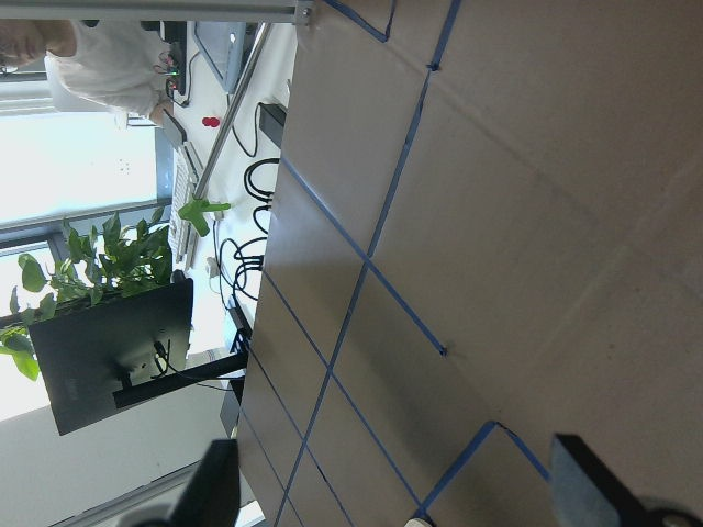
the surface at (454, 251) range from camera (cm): 51.6
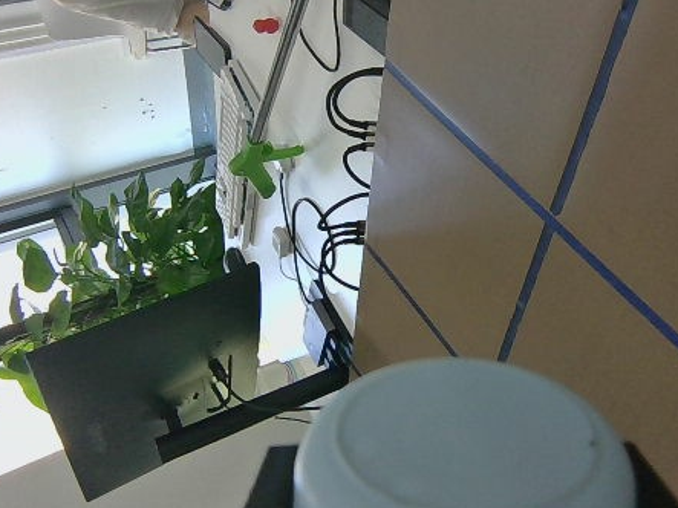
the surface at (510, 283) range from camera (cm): 59.8
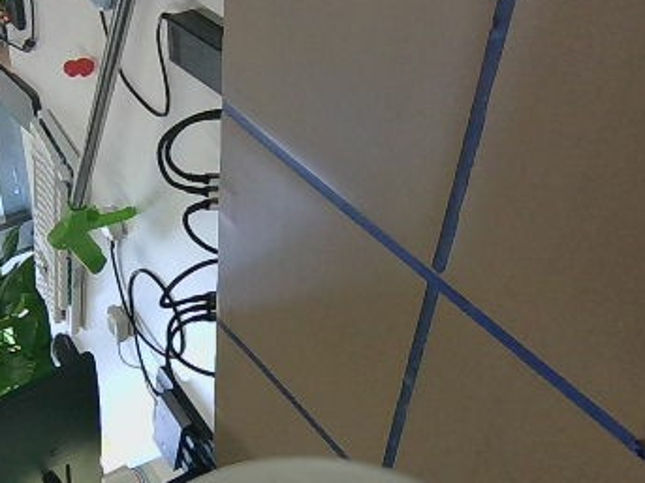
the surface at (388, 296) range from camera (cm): 60.4
